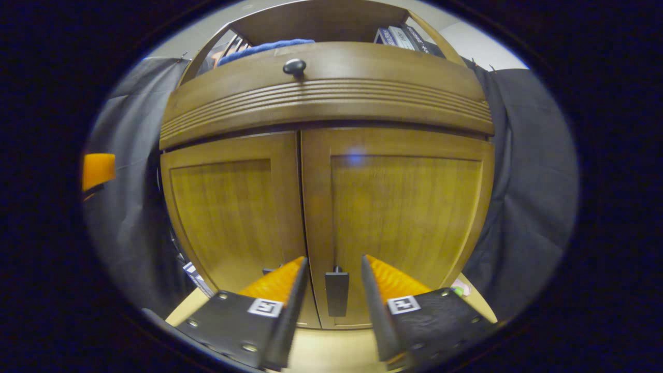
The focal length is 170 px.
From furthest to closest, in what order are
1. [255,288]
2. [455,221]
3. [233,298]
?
[455,221], [255,288], [233,298]

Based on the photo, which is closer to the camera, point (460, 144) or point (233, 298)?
point (233, 298)

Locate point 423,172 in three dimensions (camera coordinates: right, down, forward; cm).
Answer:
(10.1, -2.2, 16.3)

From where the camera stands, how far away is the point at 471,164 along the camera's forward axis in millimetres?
157

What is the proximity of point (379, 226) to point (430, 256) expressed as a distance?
118 mm

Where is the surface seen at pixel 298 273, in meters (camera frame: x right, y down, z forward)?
(-0.027, 0.075, 0.115)

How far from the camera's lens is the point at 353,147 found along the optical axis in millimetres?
155

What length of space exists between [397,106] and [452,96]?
0.090 metres

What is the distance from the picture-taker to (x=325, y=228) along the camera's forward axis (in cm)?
18.4

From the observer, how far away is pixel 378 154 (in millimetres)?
156

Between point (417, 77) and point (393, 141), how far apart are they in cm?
10.2

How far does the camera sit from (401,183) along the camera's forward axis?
0.167 m

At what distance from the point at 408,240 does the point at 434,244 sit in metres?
0.052

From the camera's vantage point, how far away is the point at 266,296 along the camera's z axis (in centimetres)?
7.7

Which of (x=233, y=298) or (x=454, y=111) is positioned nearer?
(x=233, y=298)

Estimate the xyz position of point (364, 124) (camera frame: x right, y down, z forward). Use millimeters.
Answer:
(33, -75, 150)

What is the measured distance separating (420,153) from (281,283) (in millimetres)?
186

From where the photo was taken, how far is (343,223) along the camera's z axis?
18.3cm

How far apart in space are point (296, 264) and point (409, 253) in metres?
0.157

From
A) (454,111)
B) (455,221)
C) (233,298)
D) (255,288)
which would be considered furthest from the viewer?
(455,221)

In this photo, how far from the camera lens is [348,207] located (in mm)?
177

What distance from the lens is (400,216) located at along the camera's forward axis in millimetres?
180

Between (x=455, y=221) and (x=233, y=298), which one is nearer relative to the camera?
(x=233, y=298)
